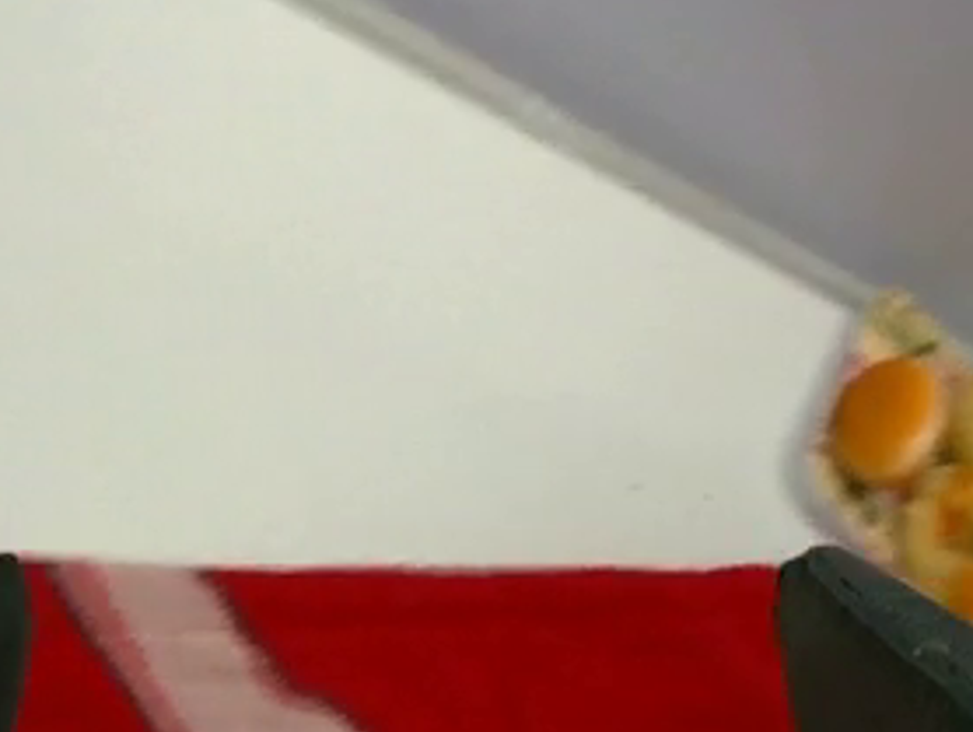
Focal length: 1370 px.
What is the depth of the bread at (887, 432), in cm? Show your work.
Real size ≈ 6.9 cm
Opposite edges: (887, 358), (887, 485)
Size in the image = 485 − 358 = 127 px
Depth = focal length × real size / size in the image = 1370 × 6.9 / 127 = 74.4 cm
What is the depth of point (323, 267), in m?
0.56
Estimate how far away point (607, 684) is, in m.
0.53
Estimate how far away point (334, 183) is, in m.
0.59
